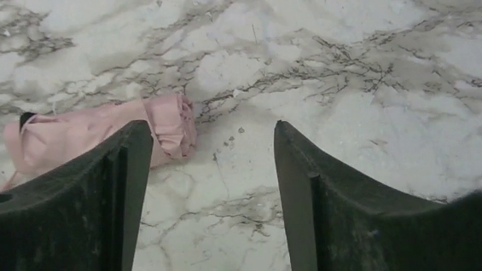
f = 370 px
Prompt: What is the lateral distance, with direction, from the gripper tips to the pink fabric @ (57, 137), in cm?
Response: 13 to the left

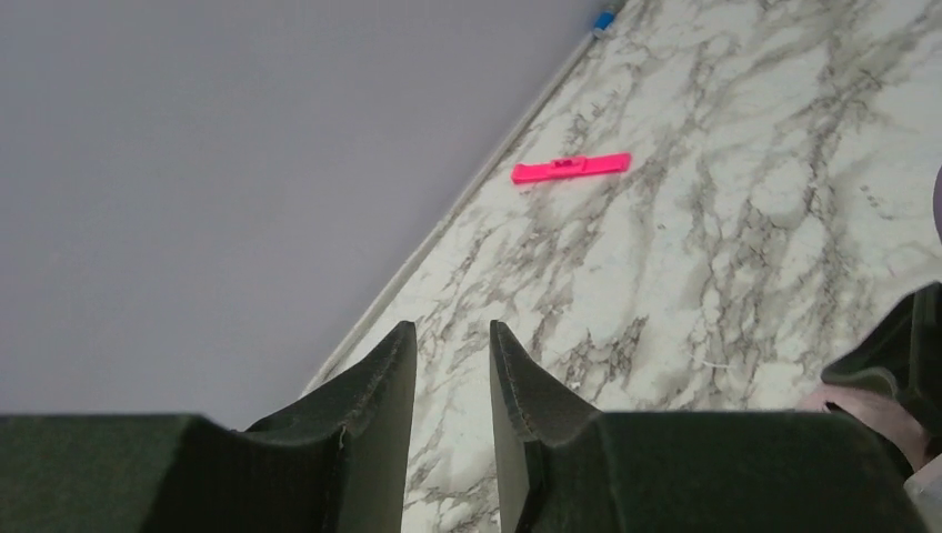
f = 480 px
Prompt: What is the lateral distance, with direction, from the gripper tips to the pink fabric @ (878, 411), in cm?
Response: 23 to the right

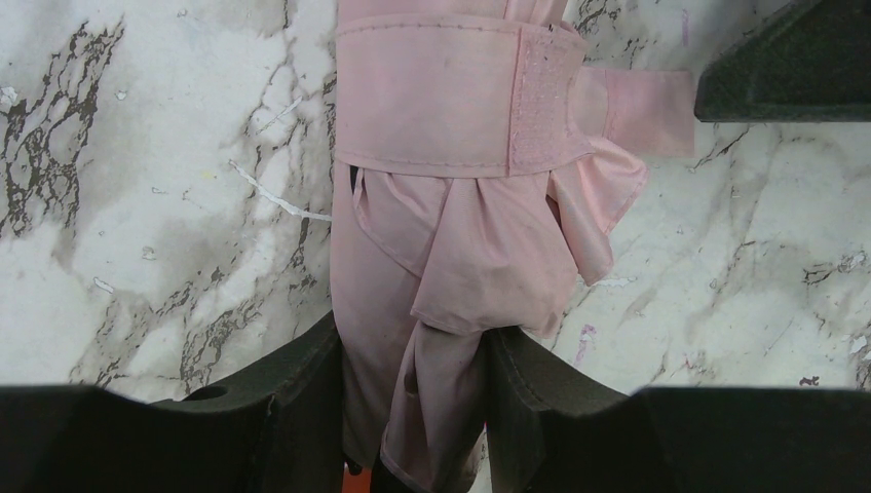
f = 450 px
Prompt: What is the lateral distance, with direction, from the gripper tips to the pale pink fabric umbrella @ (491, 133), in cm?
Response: 2 to the right

